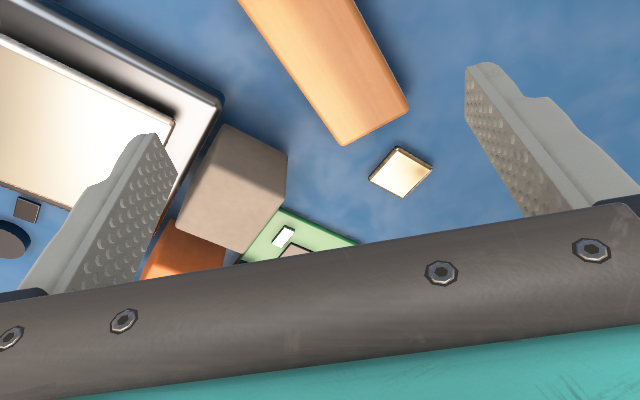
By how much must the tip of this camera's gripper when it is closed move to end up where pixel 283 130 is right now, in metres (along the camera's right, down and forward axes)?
(-0.021, -0.019, 0.125)

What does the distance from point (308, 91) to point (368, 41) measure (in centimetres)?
4.4

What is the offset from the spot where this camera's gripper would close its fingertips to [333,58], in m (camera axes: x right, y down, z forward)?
(0.011, -0.051, 0.077)

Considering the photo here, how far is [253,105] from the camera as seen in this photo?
263 mm

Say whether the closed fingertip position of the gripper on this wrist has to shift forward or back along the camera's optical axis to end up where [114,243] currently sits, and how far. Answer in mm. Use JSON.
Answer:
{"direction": "back", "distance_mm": 35}

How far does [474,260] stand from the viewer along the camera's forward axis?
2.37 inches

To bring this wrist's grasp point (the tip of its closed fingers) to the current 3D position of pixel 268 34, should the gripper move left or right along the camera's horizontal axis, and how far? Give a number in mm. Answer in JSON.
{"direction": "left", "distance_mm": 24}

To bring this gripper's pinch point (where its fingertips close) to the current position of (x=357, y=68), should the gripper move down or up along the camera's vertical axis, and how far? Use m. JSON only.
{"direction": "up", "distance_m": 0.046}

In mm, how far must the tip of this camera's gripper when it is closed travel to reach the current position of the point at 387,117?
113

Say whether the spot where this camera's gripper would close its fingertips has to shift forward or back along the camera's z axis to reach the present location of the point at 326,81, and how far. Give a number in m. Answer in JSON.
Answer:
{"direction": "forward", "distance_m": 0.085}

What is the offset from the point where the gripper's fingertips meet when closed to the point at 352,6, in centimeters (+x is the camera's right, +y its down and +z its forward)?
(2.1, -7.2, 6.1)

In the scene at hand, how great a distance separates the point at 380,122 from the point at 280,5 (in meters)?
0.089

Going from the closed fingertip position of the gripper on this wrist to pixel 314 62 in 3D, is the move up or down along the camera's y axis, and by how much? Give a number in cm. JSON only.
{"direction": "up", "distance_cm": 4.9}

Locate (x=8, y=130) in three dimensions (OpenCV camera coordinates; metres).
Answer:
(-0.181, -0.040, 0.238)

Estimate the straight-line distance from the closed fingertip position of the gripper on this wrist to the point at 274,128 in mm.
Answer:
129

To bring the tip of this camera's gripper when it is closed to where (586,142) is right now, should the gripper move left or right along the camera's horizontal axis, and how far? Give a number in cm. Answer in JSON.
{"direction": "right", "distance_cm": 6.5}

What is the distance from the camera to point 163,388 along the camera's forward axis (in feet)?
0.185

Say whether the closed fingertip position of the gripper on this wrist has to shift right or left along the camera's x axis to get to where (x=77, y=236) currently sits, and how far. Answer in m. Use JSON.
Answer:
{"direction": "left", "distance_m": 0.060}

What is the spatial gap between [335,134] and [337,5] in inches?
2.99

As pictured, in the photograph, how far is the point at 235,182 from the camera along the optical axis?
240mm
